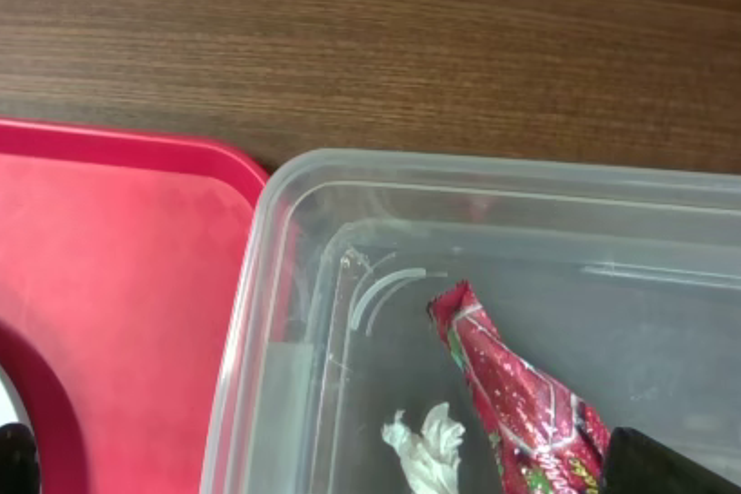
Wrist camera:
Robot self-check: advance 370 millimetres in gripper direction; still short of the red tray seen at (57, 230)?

Nope

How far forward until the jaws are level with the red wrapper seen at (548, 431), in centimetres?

I'd say 9.3 centimetres.

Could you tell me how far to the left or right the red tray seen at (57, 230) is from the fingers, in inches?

Best guess: 4.8 inches to the left.

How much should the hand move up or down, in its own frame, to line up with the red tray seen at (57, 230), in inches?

For the arm to point straight at the red tray seen at (57, 230), its up/down shift in the gripper frame is 1.5 inches down.

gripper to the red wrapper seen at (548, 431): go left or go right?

Should be right.

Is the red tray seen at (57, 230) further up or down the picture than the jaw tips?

The red tray seen at (57, 230) is further up in the picture.

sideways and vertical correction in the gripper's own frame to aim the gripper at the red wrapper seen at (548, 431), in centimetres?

Shift 8.3 centimetres to the right and 8.1 centimetres down.

